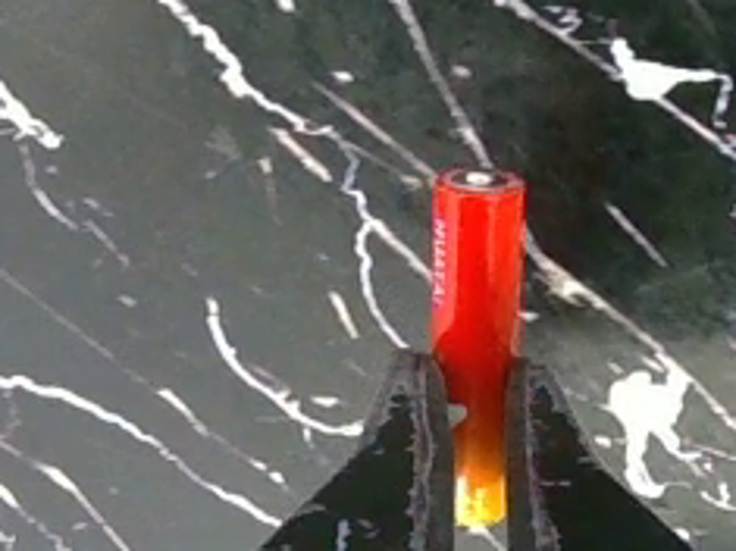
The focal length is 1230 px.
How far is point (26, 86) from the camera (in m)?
0.168
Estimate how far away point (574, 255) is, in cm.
15.5
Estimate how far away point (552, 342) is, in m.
0.163
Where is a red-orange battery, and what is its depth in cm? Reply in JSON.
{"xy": [477, 201], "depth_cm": 13.6}
